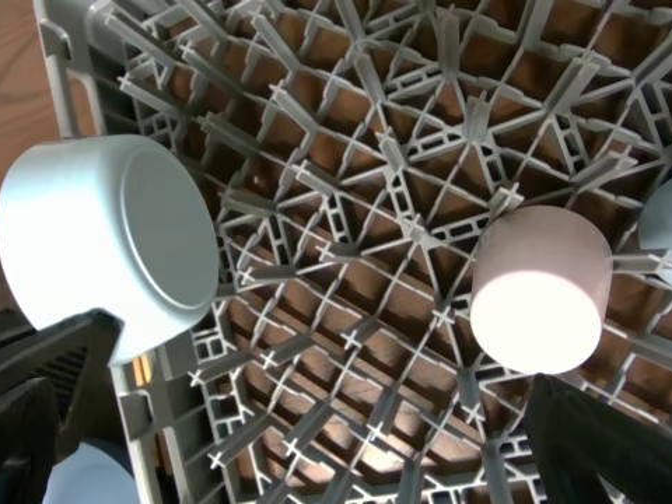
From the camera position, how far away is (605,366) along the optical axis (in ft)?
1.030

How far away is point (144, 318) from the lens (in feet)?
0.612

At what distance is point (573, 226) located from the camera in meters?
0.262

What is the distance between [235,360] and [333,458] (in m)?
0.109

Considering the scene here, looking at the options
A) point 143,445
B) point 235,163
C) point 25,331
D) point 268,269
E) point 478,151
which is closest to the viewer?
point 25,331

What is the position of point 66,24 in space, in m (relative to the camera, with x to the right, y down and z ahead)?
(-0.212, -0.180, 0.337)

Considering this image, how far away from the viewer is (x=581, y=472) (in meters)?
0.080

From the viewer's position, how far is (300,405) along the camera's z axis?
0.362 meters

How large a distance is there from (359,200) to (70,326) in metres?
0.214

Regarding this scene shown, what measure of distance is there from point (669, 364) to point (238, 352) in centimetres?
27.5

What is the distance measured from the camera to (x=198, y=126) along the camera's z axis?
0.386 metres

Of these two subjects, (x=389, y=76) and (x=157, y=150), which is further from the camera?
(x=389, y=76)

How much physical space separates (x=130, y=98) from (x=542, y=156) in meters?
0.340

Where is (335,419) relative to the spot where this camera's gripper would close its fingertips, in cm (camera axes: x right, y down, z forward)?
(0.8, 9.5, 25.9)

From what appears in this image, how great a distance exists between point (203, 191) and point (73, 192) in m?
0.211

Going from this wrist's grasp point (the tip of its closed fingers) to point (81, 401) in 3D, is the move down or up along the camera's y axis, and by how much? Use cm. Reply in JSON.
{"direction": "down", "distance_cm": 3.1}

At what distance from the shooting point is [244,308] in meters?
0.373

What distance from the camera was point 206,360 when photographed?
366mm

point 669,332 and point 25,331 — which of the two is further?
point 669,332

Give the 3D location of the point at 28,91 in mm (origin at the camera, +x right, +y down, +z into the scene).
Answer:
(-321, -168, 443)

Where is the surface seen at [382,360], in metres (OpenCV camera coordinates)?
(0.035, 0.082, 0.347)

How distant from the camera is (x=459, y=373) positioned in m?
0.323

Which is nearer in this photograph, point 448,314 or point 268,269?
point 448,314

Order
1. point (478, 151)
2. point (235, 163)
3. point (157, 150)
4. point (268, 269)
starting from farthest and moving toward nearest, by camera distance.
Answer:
point (235, 163)
point (268, 269)
point (478, 151)
point (157, 150)

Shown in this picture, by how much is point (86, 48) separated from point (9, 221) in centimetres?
24.7

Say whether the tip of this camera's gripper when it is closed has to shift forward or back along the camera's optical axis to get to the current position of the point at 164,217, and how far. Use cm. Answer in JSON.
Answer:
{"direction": "forward", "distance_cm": 10.8}

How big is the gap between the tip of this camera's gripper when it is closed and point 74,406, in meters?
0.143
